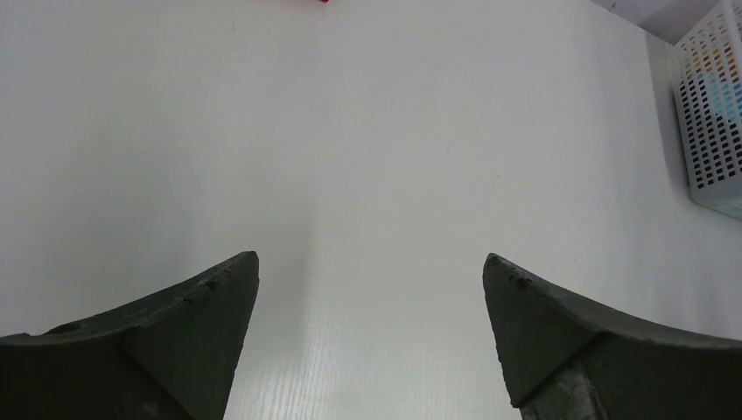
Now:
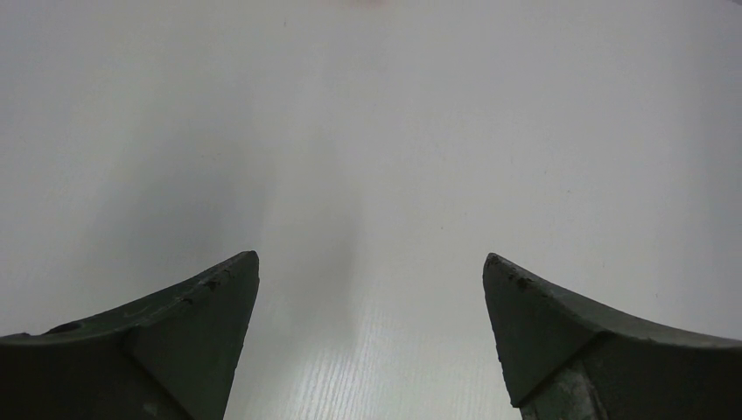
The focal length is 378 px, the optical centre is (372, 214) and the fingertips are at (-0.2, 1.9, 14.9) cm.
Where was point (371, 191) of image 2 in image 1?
[318, 192]
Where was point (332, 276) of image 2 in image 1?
[282, 279]
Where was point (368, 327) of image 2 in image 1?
[319, 329]
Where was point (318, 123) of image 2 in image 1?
[263, 126]
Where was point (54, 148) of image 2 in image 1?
out of view
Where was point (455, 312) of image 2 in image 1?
[406, 307]
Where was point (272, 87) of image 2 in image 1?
[217, 90]
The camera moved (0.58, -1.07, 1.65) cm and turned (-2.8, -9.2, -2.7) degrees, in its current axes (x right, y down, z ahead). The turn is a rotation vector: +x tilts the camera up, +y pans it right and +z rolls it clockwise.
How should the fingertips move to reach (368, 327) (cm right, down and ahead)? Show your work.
In image 1: (319, 329)
Lens distortion: small
Corrected for the turn = (319, 329) rotated by (2.8, 9.2, 2.7) degrees = (376, 307)
Parallax in y = 307 − 327 = -20 px
Pixels from centre = 307 − 214 = 93 px
Depth = (focal length × move down − pixels from centre × move ahead) ÷ parallax = (378 × (-1.07) − 93 × 1.65) ÷ (-20) = (-404.46 − 153.45) ÷ (-20) = -557.91 ÷ (-20) = 27.9 cm
Right of the camera = (x − centre x) × depth ÷ focal length = (368 − 372) × 27.9 ÷ 378 = -0.3 cm
Down from the camera = (y − centre y) × depth ÷ focal length = (327 − 214) × 27.9 ÷ 378 = 8.3 cm
From the fingertips = (right, down, depth) − fingertips = (-0.3, 8.3, 27.9) − (-0.2, 1.9, 14.9) = (-0.1, 6.4, 13.0) cm
Between the fingers? no
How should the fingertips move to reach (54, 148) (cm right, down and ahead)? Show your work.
In image 1: out of view, so can't triangulate
Estimated depth ≈ 25.3 cm
Right of the camera ≈ -21.7 cm
Down from the camera ≈ -4.5 cm
From the fingertips = (right, down, depth) − fingertips = (-21.7, -4.5, 25.3) − (-0.2, 1.9, 14.9) = (-21.5, -6.4, 10.4) cm
Between the fingers? no
